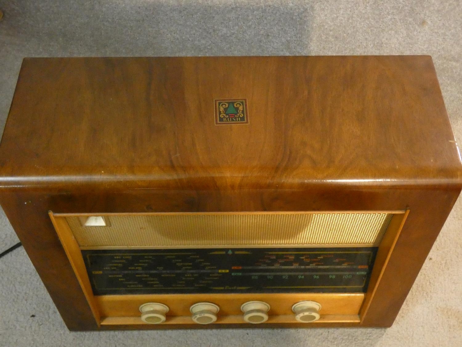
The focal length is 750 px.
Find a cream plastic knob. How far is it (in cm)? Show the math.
Position in the image: (153, 312)
Opposite edges: (139, 311), (166, 312)
Apparent span = √((166 − 139)² + (312 − 311)²) = 27 px
Physical span ≈ 3.8 cm
Distance from the camera = focal length × physical span ÷ apparent span = 750 × 3.8 ÷ 27 = 105.6 cm
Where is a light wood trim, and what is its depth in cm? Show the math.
Position in the image: (217, 212)
Opposite edges: (56, 215), (403, 212)
Apparent span = √((403 − 56)² + (215 − 212)²) = 347 px
Physical span ≈ 41.2 cm
Distance from the camera = focal length × physical span ÷ apparent span = 750 × 41.2 ÷ 347 = 89.0 cm
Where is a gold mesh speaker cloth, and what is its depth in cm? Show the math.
Position in the image: (232, 228)
Opposite edges: (72, 231), (387, 226)
Apparent span = √((387 − 72)² + (231 − 226)²) = 315 px
Physical span ≈ 39.7 cm
Distance from the camera = focal length × physical span ÷ apparent span = 750 × 39.7 ÷ 315 = 94.5 cm
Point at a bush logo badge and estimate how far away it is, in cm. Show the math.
Position in the image: (231, 111)
Opposite edges: (215, 111), (246, 111)
Apparent span = 246 − 215 = 31 px
Physical span ≈ 3.9 cm
Distance from the camera = focal length × physical span ÷ apparent span = 750 × 3.9 ÷ 31 = 94.4 cm
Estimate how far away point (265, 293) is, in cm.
105.7
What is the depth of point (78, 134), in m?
0.90
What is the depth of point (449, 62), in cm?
129.2
